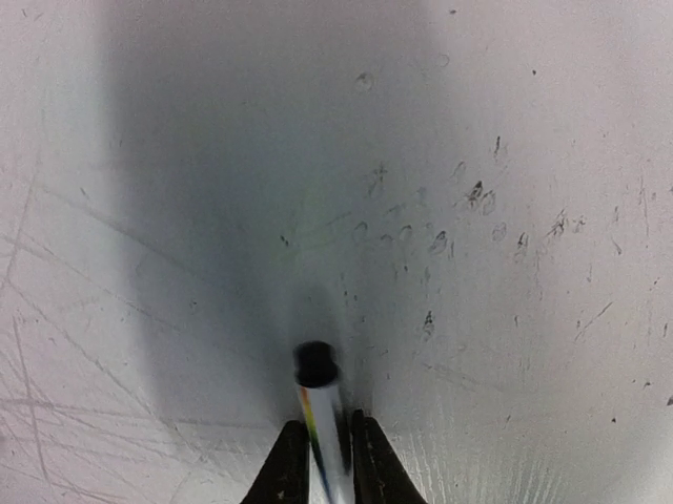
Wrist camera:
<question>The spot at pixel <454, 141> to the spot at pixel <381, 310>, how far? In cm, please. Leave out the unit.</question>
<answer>4.4</answer>
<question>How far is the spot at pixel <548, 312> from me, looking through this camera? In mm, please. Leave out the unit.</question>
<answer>87</answer>
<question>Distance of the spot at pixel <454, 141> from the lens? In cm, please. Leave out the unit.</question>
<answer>7.8</answer>
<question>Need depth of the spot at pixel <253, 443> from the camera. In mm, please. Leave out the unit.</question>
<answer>97</answer>
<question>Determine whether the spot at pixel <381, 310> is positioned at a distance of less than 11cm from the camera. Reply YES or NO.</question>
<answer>YES</answer>
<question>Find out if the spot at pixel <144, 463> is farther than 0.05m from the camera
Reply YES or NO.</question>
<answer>YES</answer>
